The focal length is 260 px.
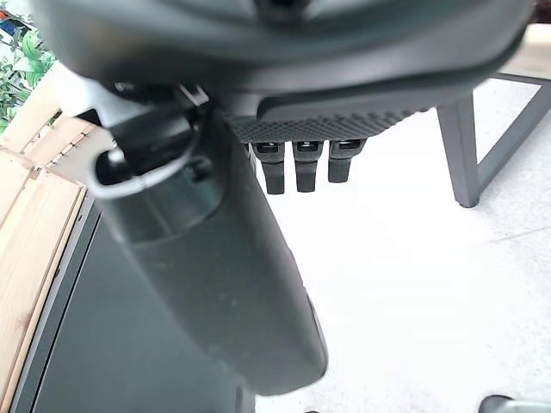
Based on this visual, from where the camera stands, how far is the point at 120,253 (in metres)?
0.45

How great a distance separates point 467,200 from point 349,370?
0.39 metres

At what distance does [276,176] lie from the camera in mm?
163

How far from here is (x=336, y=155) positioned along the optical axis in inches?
5.57

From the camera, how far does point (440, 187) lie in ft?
1.81

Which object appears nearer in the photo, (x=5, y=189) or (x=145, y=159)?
(x=145, y=159)

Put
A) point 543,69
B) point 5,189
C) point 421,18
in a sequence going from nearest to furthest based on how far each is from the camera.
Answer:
point 421,18 < point 543,69 < point 5,189

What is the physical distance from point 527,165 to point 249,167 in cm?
63.1

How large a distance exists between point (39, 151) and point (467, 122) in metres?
1.02

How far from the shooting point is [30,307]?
1.068ft

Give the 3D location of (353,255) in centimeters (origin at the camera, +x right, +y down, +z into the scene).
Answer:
(18.0, 9.7, 59.5)

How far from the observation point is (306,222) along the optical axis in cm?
71.0

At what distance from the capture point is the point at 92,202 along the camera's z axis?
1.433 feet

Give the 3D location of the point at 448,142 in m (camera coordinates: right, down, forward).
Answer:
(0.257, -0.106, 0.385)

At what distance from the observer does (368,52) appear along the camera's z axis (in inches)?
1.79

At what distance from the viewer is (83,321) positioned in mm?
371

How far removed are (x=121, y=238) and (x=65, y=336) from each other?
0.42 metres

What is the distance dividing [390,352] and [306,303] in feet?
1.66

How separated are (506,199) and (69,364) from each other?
74.7cm

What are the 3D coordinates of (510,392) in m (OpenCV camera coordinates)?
(0.350, 0.267, 0.376)

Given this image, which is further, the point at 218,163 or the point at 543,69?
the point at 543,69

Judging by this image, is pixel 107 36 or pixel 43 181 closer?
pixel 107 36

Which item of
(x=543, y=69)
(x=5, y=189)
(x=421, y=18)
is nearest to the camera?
(x=421, y=18)
